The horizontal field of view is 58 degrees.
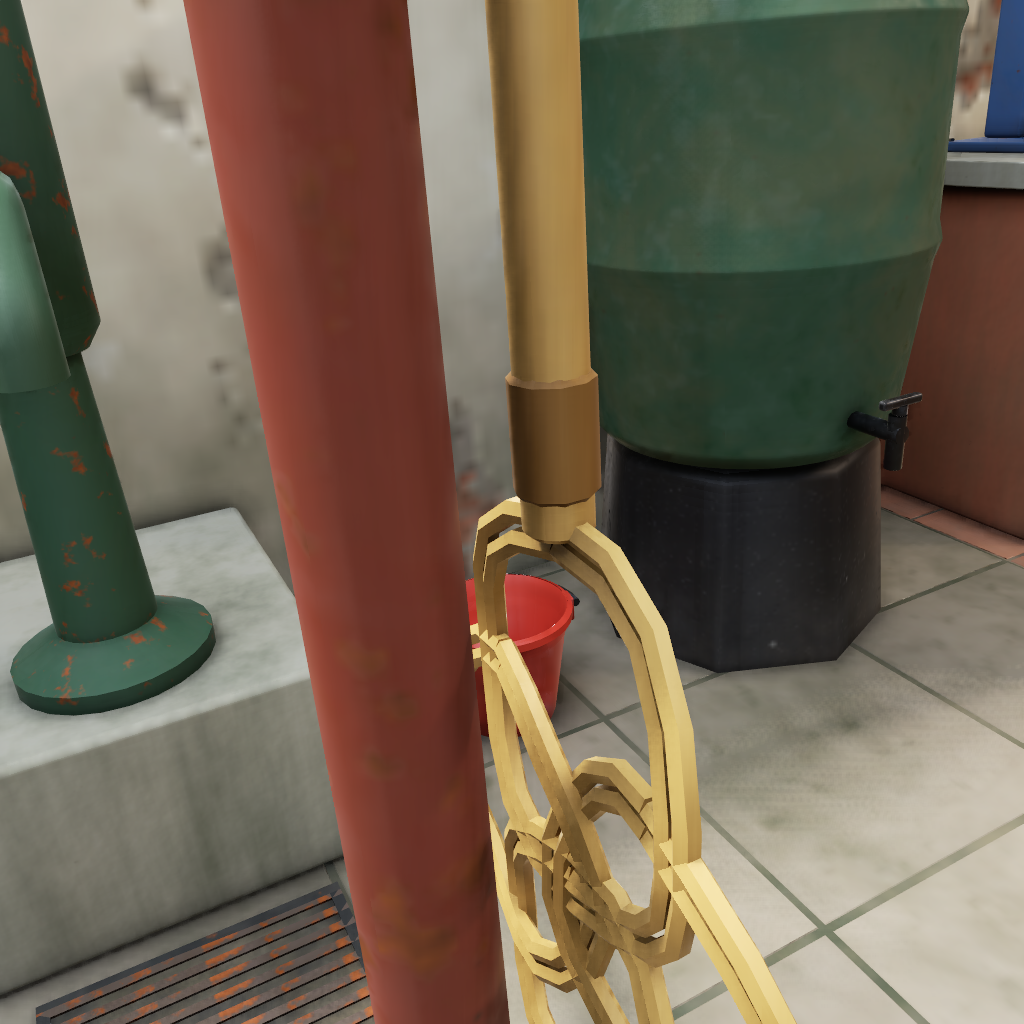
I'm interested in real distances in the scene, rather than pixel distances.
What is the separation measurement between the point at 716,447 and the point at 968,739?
477 mm

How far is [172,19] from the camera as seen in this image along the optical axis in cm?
111.8

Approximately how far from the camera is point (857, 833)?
40.04 inches

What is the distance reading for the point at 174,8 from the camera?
1115 millimetres

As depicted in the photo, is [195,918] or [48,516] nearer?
[48,516]

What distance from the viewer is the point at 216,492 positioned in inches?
52.67

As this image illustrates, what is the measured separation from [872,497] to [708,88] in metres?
0.636

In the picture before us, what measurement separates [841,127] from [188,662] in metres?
0.890

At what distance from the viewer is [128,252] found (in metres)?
1.180

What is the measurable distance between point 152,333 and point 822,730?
1.016m

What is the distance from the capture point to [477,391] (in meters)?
1.480

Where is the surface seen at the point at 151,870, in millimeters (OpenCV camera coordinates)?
(-361, 359, 925)

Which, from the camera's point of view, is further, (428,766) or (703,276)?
(703,276)

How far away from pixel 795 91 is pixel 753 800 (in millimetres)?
787

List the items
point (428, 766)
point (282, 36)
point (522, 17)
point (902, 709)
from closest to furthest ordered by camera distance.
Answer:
point (282, 36), point (522, 17), point (428, 766), point (902, 709)

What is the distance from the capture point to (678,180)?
1.048 metres

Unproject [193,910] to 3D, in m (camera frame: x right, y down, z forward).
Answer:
(-0.332, 0.416, 0.964)

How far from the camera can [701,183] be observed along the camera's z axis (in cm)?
103.7

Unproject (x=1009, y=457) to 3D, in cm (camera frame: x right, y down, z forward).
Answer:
(85.7, -9.4, 159.1)

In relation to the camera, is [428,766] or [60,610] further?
[60,610]

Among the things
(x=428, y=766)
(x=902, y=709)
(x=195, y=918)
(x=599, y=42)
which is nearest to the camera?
(x=428, y=766)

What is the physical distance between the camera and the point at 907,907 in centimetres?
92.3

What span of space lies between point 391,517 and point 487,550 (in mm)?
77
